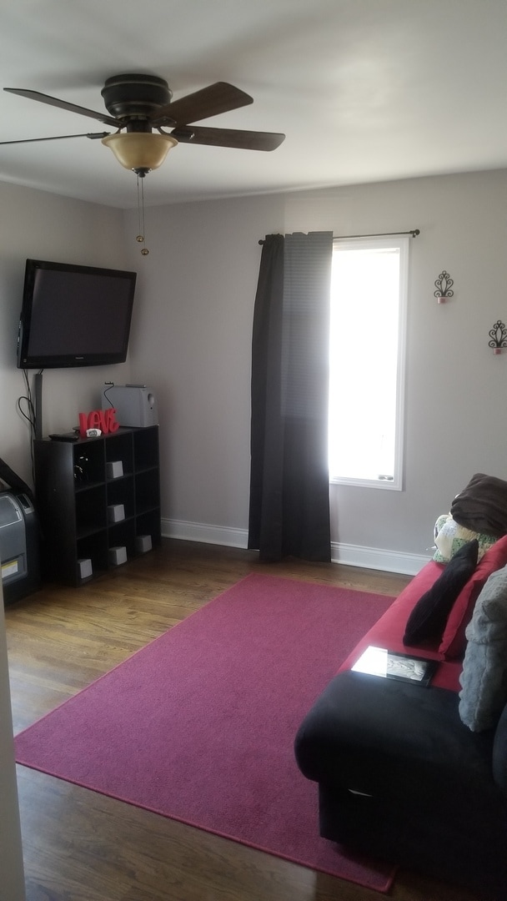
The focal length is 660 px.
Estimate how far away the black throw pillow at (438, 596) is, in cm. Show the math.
Edges: (472, 540), (420, 648)
Real size: about 43.8 cm
Apparent size = sqrt((472 - 420)^2 + (648 - 540)^2) = 120 px
Distance = focal length * real size / apparent size = 660 * 43.8 / 120 = 240.9 cm
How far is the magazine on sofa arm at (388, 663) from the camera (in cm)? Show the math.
Edges: (358, 657), (434, 675)
Real size: about 26.8 cm
Apparent size = sqrt((434 - 358)^2 + (675 - 657)^2) = 78 px
Distance = focal length * real size / apparent size = 660 * 26.8 / 78 = 226.8 cm
